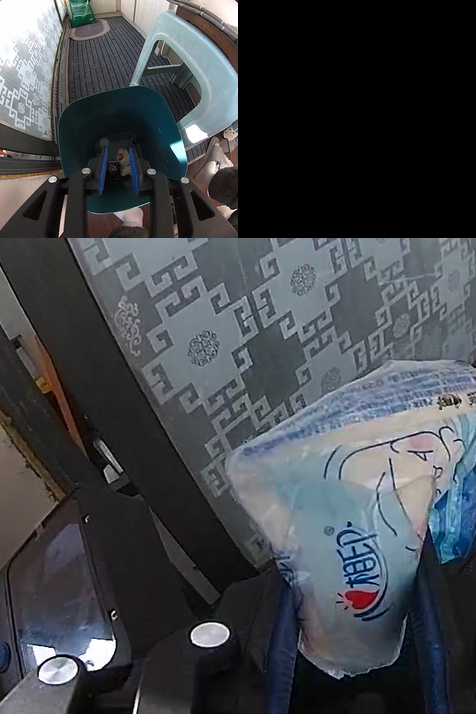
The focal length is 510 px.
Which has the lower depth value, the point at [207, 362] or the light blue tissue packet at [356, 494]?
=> the light blue tissue packet at [356, 494]
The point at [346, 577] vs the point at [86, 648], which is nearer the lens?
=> the point at [346, 577]
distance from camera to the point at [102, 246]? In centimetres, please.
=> 30.5 centimetres
